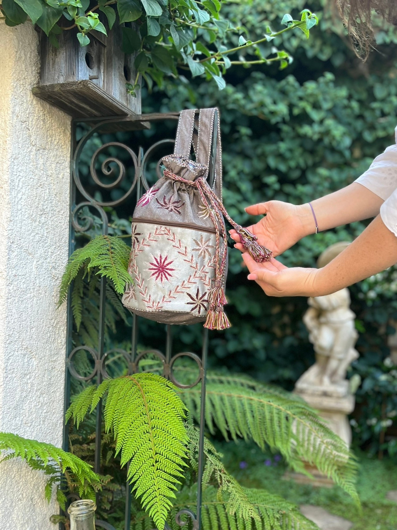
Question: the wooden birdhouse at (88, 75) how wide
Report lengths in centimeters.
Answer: Around 22.4 cm, I'd say.

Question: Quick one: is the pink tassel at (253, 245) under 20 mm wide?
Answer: No.

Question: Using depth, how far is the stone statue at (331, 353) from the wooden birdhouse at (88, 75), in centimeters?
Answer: Roughly 191.9 cm.

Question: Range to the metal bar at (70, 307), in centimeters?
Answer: The camera is 170.2 cm from the metal bar at (70, 307).

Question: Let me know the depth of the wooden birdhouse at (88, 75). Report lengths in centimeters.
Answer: The wooden birdhouse at (88, 75) sits about 157.4 cm away.

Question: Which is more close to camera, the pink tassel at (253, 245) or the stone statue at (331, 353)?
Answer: Should be the pink tassel.

